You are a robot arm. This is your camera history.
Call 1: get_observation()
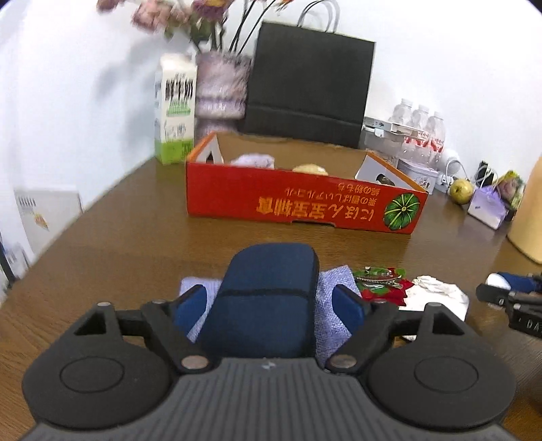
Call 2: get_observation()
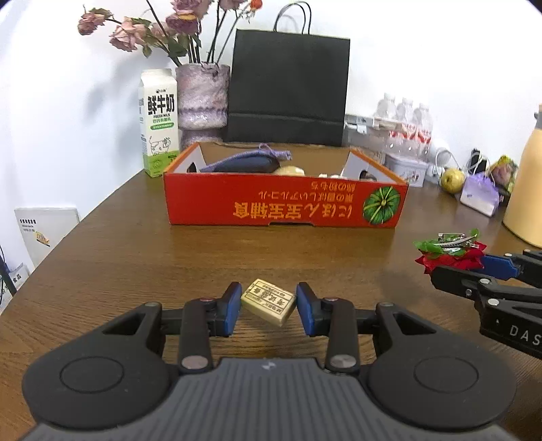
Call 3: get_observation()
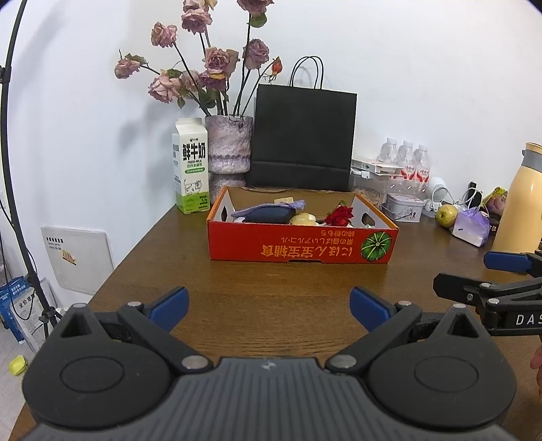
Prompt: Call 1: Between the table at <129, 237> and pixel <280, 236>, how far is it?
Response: 0.175 m.

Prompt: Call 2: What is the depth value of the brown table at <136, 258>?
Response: 0.252 m.

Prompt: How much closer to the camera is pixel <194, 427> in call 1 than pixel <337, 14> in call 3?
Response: 0.509 m.

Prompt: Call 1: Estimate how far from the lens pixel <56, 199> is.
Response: 0.669 m.

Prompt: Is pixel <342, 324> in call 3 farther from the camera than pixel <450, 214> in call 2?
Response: No.

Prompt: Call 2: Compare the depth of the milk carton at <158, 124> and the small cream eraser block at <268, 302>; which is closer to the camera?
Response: The small cream eraser block.

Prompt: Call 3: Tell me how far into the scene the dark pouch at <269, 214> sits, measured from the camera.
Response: 0.434 m.

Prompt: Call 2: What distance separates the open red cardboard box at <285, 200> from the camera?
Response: 0.311 m.

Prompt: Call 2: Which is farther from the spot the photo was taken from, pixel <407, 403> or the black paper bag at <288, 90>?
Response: The black paper bag at <288, 90>.

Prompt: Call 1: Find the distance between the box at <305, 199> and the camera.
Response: 0.303 m.

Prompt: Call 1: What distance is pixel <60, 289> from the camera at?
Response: 0.166 m.

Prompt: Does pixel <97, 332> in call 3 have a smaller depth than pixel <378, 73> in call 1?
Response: Yes.

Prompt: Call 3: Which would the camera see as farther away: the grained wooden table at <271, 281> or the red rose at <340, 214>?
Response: The red rose.

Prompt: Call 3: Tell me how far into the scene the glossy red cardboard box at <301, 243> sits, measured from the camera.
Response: 0.408 m.

